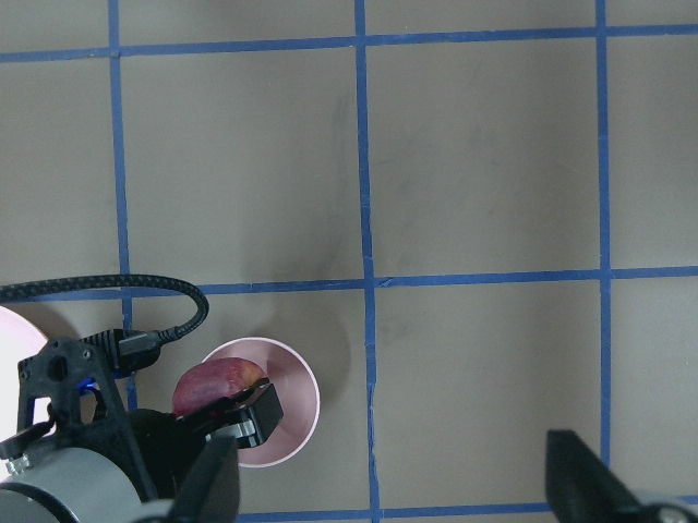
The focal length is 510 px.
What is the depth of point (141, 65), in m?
0.494
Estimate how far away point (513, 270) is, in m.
0.506
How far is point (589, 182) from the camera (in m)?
0.501
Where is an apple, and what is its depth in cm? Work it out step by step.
Location: (219, 378)
Edge pixels: (172, 397), (254, 364)
Size in the image = √((254 - 172)² + (397 - 364)²) = 88 px
Physical size ≈ 6.9 cm
Depth = focal length · physical size / size in the image = 510 · 6.9 / 88 = 40.0 cm
